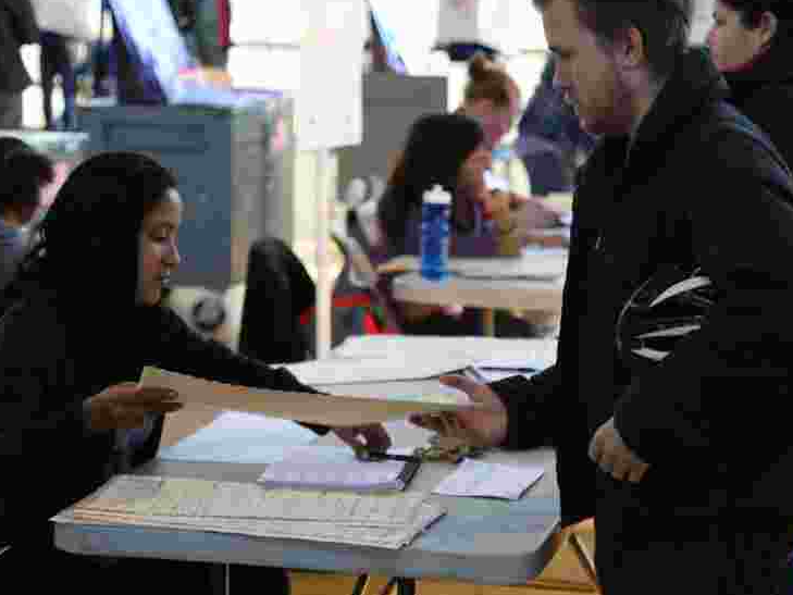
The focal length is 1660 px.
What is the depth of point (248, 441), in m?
2.629
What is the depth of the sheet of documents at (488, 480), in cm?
232.4
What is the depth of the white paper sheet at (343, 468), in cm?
233.2
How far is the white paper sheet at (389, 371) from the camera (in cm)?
307.4
